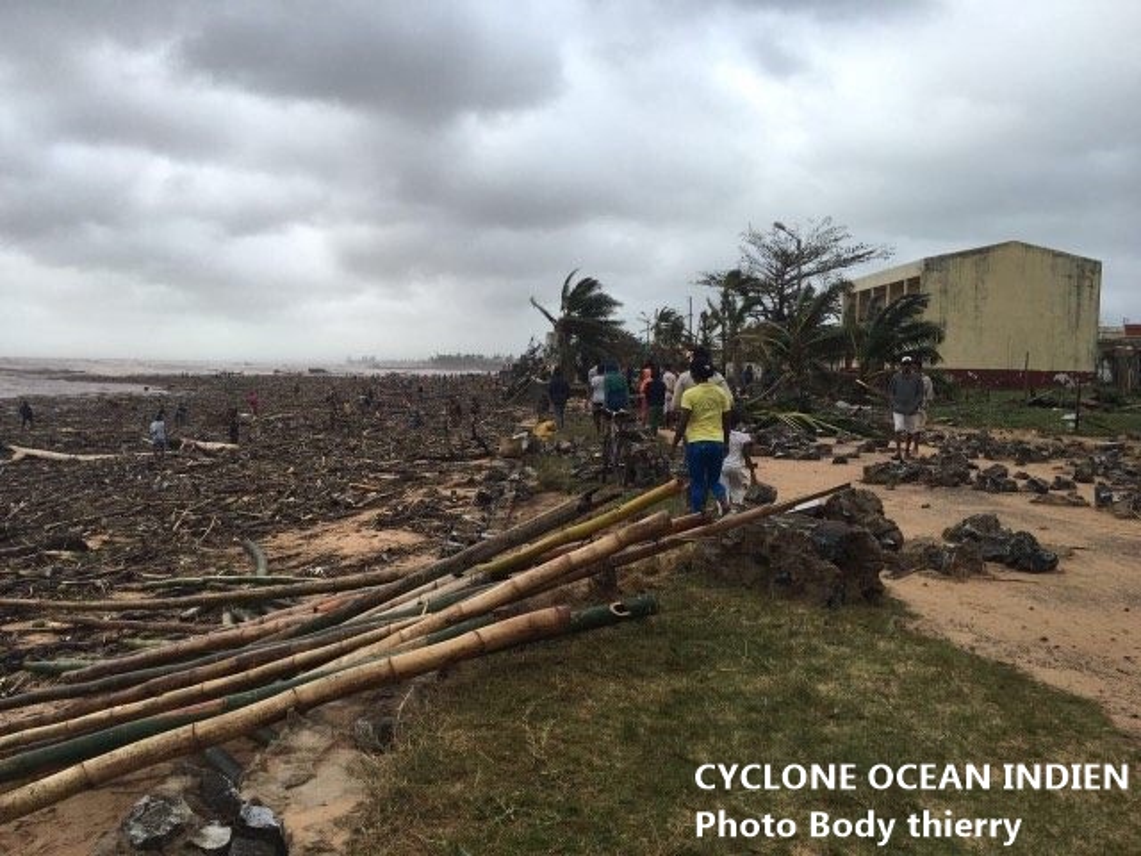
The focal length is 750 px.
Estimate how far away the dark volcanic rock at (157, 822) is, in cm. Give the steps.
Opposite edges: (121, 823), (192, 823)
True span ≈ 29.5 cm
Span in pixels = 192 - 121 = 71 px
Depth = focal length × true span / span in pixels = 750 × 29.5 / 71 = 311.6 cm
